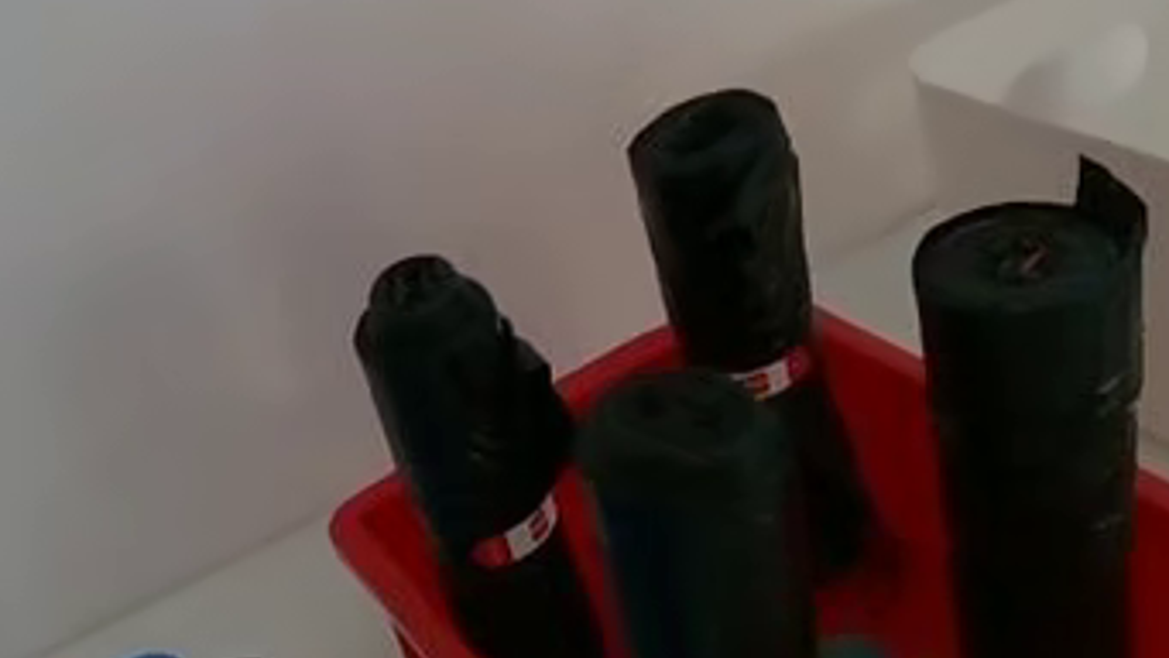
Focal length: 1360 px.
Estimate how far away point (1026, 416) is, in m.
0.276
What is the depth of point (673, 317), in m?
0.387
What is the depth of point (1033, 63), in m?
0.536
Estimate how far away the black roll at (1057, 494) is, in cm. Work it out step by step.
Physical size ≈ 3.9 cm
Edges: (944, 491), (1133, 496)
Apparent size = sqrt((1133 - 944)^2 + (496 - 491)^2) = 189 px
Distance from the camera = focal length * physical size / apparent size = 1360 * 3.9 / 189 = 28.1 cm
